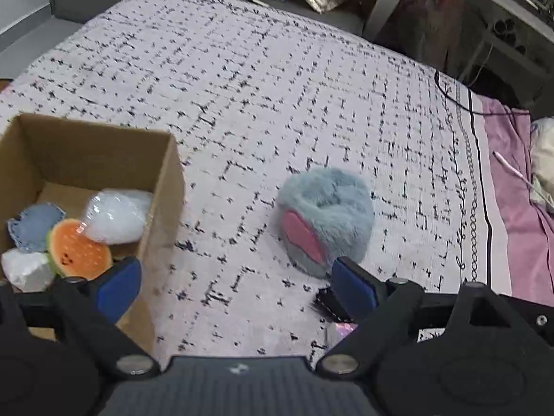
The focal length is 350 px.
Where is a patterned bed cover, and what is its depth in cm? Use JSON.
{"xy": [260, 94], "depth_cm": 46.5}
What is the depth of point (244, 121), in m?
0.425
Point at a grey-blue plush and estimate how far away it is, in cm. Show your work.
Location: (326, 205)
Edge pixels: (280, 231), (373, 213)
Size in the image = √((373 − 280)² + (231 − 213)²) = 95 px
True size ≈ 8.3 cm
Depth = focal length × true size / size in the image = 350 × 8.3 / 95 = 30.6 cm
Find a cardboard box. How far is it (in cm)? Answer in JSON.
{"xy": [54, 160], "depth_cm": 30.6}
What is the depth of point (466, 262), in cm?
33.4
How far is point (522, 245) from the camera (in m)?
0.357
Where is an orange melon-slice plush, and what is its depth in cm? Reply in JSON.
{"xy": [72, 254], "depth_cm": 25.5}
